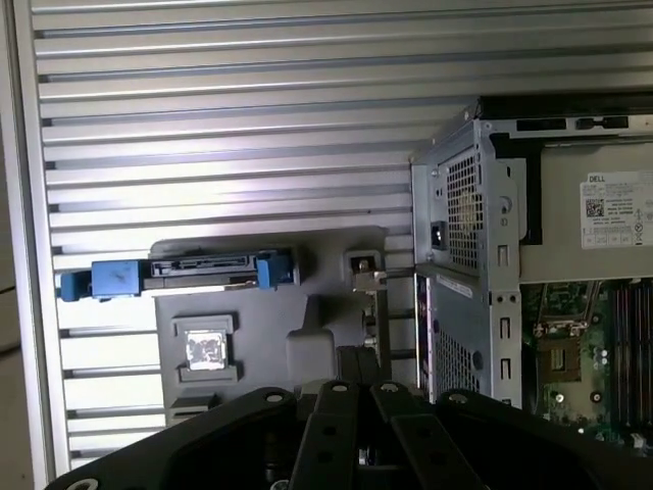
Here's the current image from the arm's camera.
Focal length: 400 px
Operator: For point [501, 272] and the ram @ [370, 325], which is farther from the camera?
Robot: the ram @ [370, 325]
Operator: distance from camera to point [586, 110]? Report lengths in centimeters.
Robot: about 21.2 centimeters
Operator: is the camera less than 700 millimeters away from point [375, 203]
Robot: yes
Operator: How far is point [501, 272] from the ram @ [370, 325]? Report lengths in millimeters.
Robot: about 125 millimeters
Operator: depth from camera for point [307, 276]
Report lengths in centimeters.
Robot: about 37.3 centimeters
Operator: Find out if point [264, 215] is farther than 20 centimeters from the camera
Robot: yes
